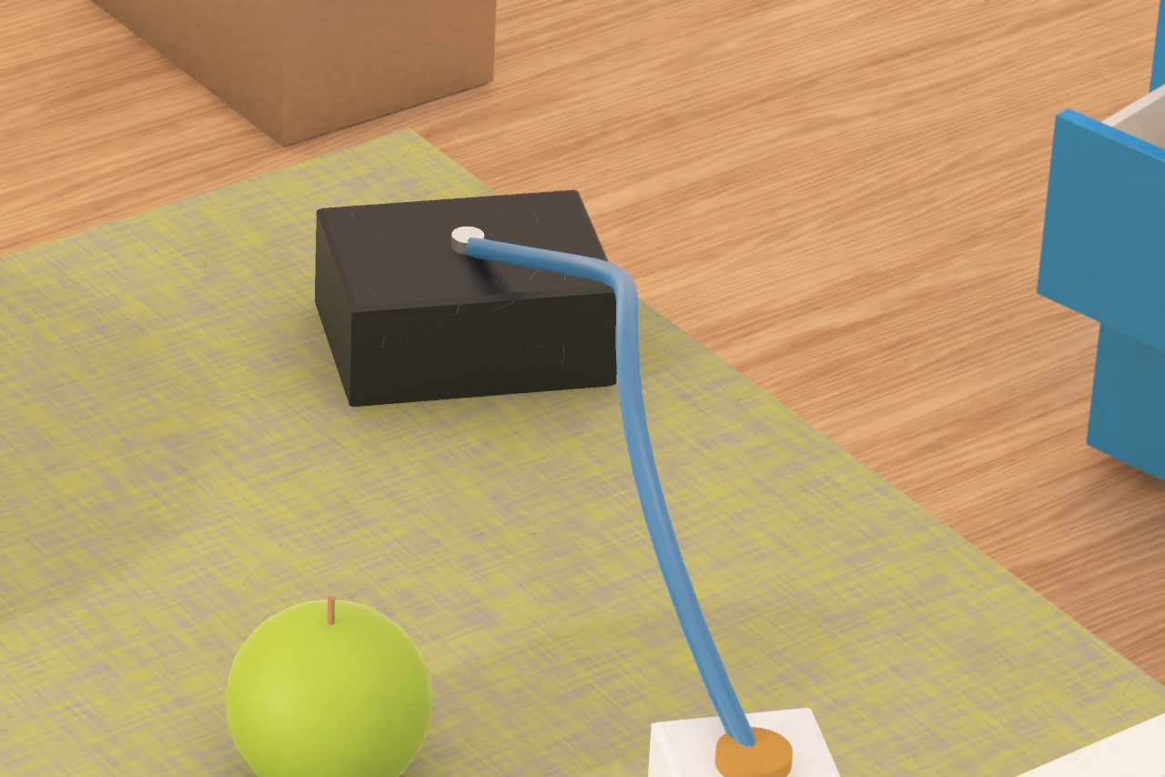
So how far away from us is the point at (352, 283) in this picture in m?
1.90 m
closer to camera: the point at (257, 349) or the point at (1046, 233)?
the point at (257, 349)
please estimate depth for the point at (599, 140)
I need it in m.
3.55 m
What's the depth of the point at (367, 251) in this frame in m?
1.92 m
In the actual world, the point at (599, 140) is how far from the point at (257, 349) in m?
1.62 m
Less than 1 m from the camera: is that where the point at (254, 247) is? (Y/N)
N
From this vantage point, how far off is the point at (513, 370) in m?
1.91 m
